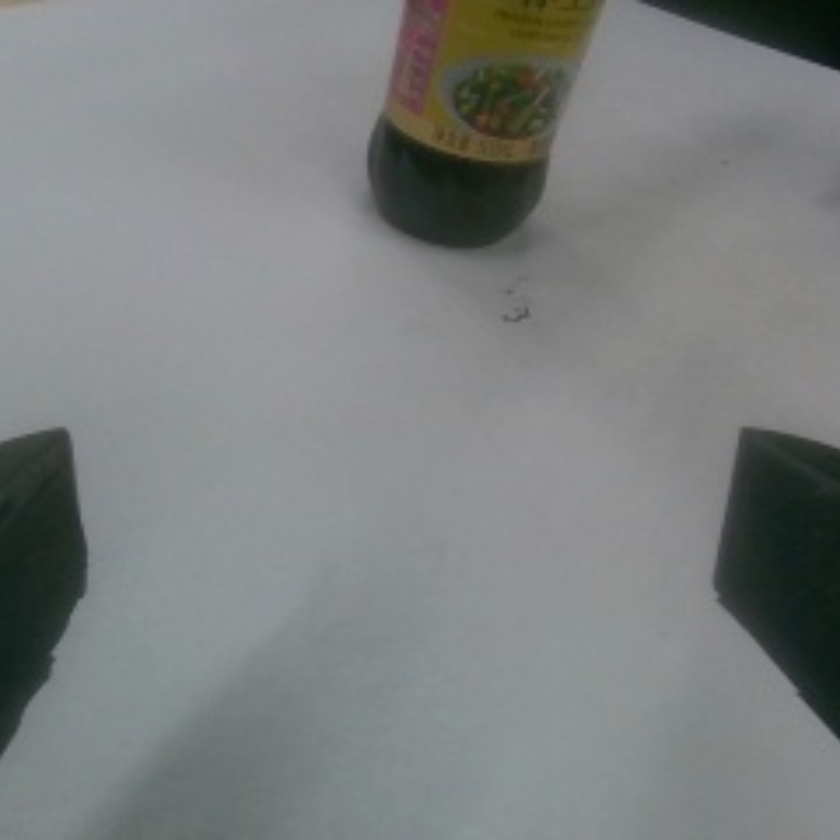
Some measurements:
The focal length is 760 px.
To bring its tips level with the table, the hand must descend 0.061 m.
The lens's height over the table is 0.145 m.
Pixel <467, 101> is 0.054 m above the table.
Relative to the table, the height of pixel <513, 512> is 0.000 m.
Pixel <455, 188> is 0.025 m above the table.
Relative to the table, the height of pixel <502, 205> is 0.020 m.
